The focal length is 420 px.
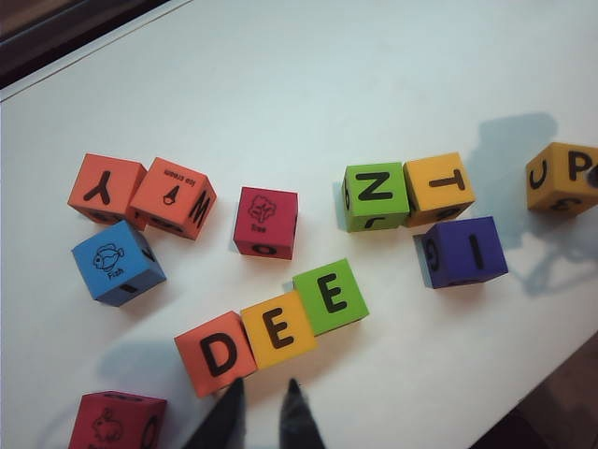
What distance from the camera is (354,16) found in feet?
1.645

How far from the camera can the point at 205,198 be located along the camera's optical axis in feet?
1.307

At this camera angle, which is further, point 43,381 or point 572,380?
point 572,380

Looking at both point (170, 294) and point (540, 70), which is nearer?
point (170, 294)

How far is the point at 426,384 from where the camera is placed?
0.378 m

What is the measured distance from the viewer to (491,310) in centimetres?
39.9

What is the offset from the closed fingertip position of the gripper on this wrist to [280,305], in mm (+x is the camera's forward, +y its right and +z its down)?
(252, -12, 27)

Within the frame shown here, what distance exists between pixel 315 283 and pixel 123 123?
0.898 ft

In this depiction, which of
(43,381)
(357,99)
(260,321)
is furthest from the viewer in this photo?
(357,99)

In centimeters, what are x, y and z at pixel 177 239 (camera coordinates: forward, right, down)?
(41.5, -12.7, 1.4)

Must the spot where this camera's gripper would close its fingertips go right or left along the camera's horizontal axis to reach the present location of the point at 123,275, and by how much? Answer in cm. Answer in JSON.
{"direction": "left", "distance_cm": 14.2}

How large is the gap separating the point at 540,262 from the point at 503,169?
101 mm

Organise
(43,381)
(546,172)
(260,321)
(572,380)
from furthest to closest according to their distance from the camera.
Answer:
(572,380)
(546,172)
(43,381)
(260,321)

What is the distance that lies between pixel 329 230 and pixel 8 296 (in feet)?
1.005

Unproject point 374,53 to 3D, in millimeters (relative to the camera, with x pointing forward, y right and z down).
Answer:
(486, 77, -196)

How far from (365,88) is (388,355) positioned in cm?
28.4

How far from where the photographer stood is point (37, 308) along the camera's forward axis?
392mm

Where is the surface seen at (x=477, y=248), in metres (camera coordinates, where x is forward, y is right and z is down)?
(0.365, 0.147, 0.020)

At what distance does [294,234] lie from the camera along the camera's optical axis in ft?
1.295

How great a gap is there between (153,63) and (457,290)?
40.4 cm

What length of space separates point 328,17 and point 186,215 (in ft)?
0.981

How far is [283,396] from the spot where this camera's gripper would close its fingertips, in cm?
30.0

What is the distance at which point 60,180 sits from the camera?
43.2cm

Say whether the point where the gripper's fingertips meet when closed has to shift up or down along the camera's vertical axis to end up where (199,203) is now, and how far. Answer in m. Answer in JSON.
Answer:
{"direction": "up", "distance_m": 0.058}

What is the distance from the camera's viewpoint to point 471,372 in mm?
381

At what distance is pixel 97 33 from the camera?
1.602 ft

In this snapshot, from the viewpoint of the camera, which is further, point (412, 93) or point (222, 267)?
point (412, 93)
